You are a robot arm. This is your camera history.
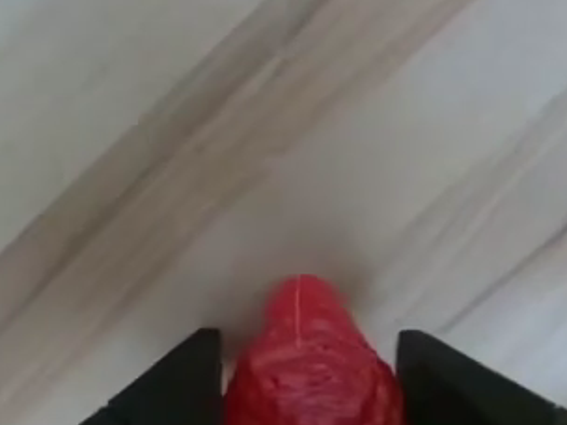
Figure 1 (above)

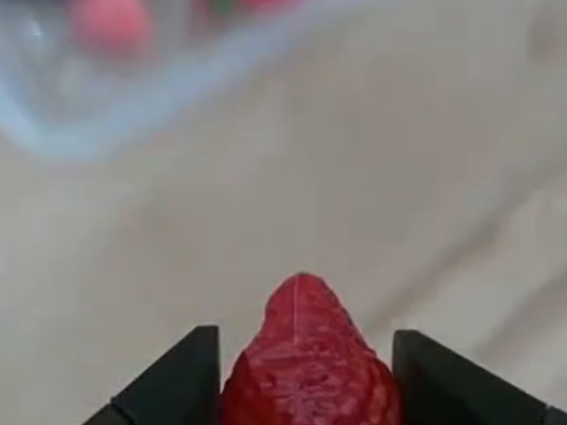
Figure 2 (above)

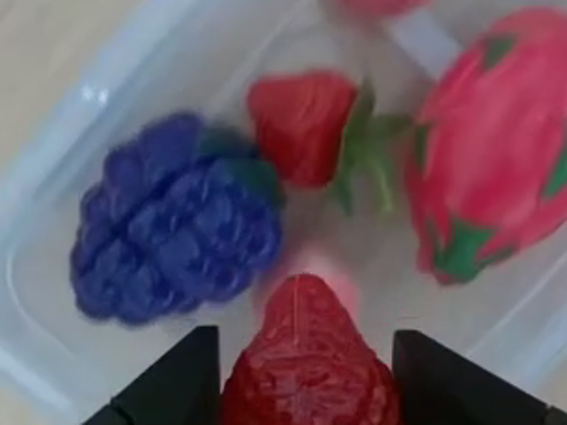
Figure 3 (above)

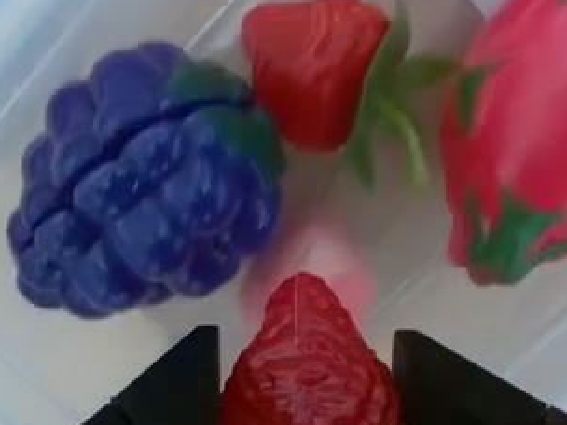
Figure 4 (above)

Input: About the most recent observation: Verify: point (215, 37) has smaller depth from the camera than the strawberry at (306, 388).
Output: nope
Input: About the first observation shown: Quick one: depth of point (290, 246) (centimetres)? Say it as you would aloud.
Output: ten centimetres
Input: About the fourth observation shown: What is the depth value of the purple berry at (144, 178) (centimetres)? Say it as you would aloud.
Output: ten centimetres
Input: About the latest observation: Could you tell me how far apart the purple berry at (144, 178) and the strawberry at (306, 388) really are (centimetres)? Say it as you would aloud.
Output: four centimetres
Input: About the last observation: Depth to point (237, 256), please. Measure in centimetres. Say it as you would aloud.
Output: eleven centimetres
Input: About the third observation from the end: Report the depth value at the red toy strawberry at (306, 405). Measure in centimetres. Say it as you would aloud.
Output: nine centimetres
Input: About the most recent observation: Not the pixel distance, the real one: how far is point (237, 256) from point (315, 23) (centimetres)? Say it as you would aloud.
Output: five centimetres
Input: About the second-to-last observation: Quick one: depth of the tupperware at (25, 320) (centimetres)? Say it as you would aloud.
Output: eighteen centimetres
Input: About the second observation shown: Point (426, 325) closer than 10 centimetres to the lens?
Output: nope
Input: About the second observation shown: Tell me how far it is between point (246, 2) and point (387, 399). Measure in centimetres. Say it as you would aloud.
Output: eighteen centimetres
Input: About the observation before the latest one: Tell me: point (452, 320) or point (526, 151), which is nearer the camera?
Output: point (526, 151)
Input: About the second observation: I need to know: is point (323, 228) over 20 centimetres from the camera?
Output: yep
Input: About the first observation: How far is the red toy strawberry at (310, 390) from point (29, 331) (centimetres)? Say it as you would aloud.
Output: five centimetres
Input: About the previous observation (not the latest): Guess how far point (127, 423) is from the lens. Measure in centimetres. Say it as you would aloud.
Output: seven centimetres
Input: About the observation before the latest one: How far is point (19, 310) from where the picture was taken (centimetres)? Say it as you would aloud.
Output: eighteen centimetres
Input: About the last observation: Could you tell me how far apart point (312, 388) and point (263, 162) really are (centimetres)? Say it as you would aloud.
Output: four centimetres
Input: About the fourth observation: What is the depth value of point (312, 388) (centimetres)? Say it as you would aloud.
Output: nine centimetres
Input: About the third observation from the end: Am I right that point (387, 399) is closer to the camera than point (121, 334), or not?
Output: yep
